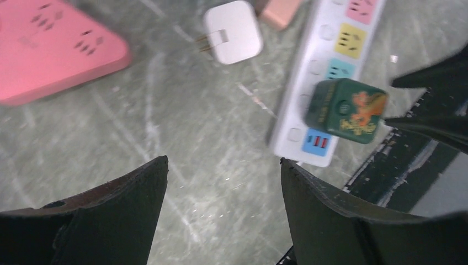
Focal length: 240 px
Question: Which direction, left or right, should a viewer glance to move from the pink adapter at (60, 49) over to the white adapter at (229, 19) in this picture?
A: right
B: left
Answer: A

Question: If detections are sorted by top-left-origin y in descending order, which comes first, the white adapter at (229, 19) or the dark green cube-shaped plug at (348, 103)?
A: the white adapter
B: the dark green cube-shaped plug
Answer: B

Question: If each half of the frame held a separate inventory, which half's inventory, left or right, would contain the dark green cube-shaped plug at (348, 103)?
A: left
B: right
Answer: B

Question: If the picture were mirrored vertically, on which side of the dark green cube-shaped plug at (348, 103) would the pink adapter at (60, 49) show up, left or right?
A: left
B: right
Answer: A

